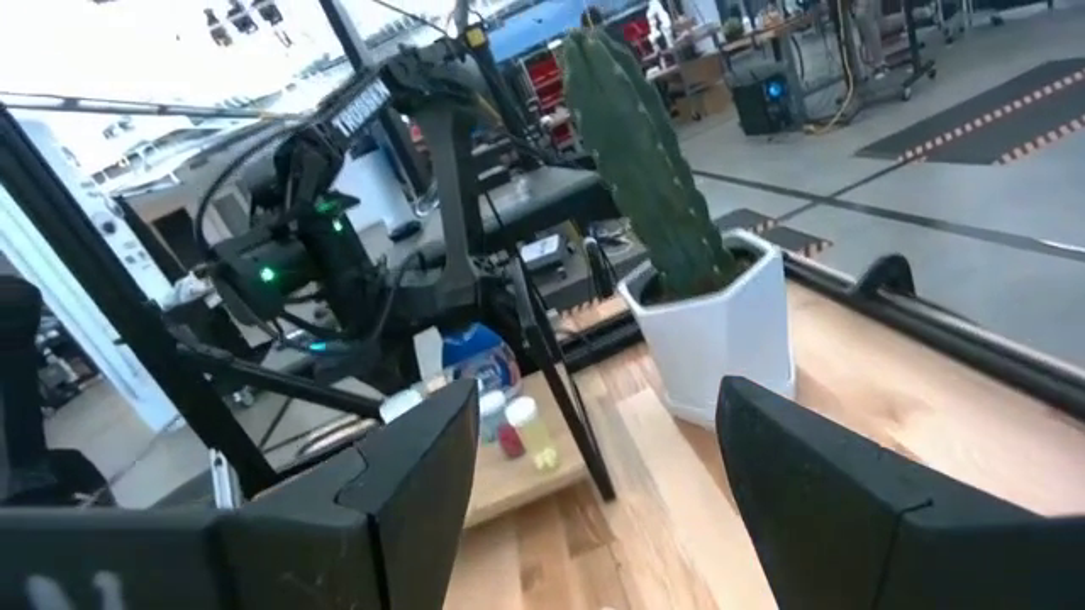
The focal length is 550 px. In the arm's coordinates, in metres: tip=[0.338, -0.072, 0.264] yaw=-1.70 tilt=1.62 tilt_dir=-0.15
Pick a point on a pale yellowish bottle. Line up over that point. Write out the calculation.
Pale yellowish bottle: at (521, 412)
Going straight down, the gripper lands: below the image
Gap right in the image ≈ -0.094 m
Gap up in the image ≈ 0.306 m
Image right, in the arm's axes = (cos(yaw), sin(yaw)) = (cos(-1.70), sin(-1.70)) = (-0.129, -0.992)
Image up, in the arm's axes = (-sin(yaw), cos(yaw)) = (0.992, -0.129)
Move = gap right × image right + gap up × image up = -0.094 × (-0.129, -0.992) + 0.306 × (0.992, -0.129) = (0.316, 0.054) m
Target = tip + move = (0.338, -0.072) + (0.316, 0.054) = (0.654, -0.018) m
Length of the move = √(0.316² + 0.054²) = 0.321 m
Lined up already (within 0.02 m)? 0.321 ≥ 0.02, so no
